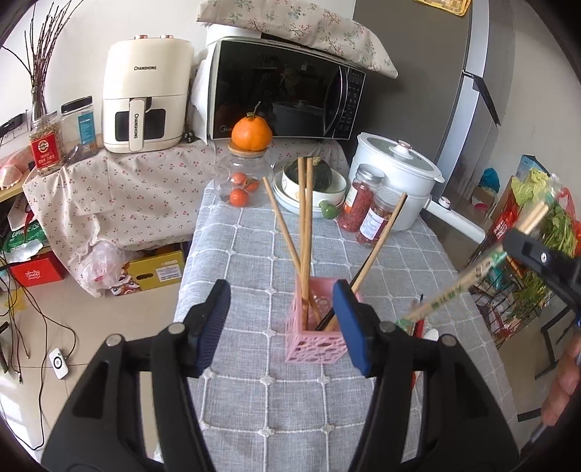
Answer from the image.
How far from the camera would you say the gray checked tablecloth seen at x=254, y=399 is, in inches? Roughly is fine.
Answer:
8 inches
Which sits in front relative to the camera, the spot at x=259, y=350 or the pink basket seen at x=314, y=343?
Answer:
The pink basket seen at x=314, y=343
whats closer to the camera the spot at x=207, y=151 or the spot at x=166, y=116
Answer:
The spot at x=166, y=116
how far away is the spot at x=191, y=128 from the camera in this shot
Use inches. Roughly is fine.
Answer:
21 inches
what depth is the spot at x=193, y=293 at
Use inches. Roughly is fine.
Answer:
12 inches
How much farther from the viewer is the spot at x=227, y=172 than the spot at x=233, y=282, in inches? Roughly is fine.
Answer:
4 inches
Between the spot at x=259, y=350 and the pink basket seen at x=314, y=343, how far is it, in inches? Roughly is fine.
Answer:
3 inches
